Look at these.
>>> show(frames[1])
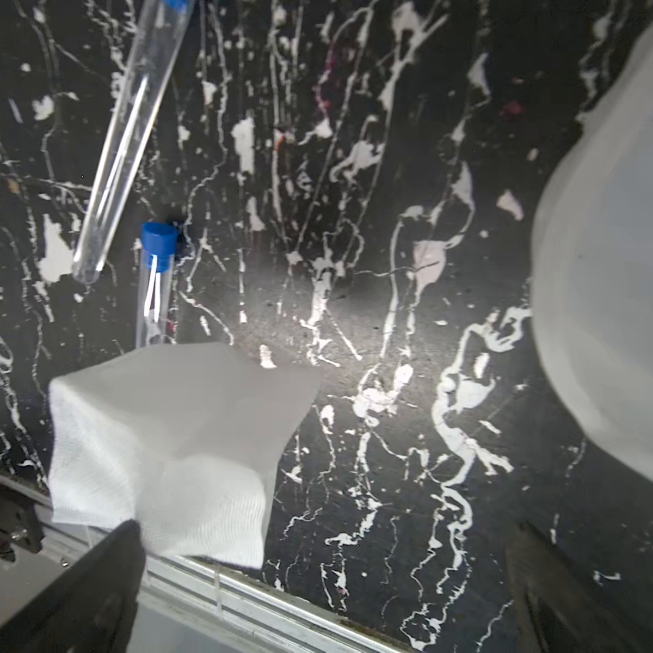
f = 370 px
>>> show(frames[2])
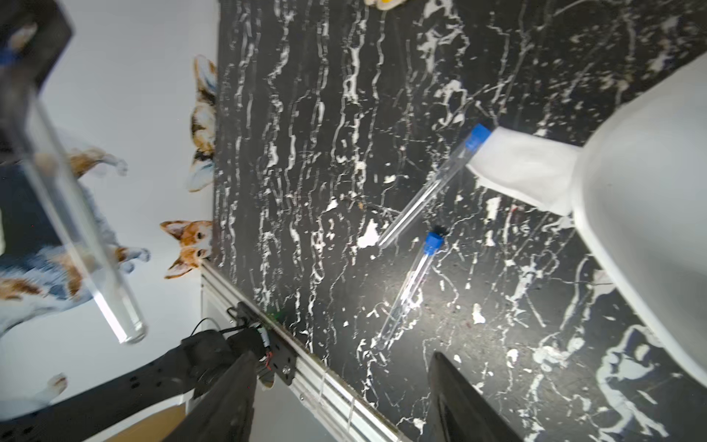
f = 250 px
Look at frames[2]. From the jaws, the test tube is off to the right as seen in the photo.
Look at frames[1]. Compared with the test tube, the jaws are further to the right in the image.
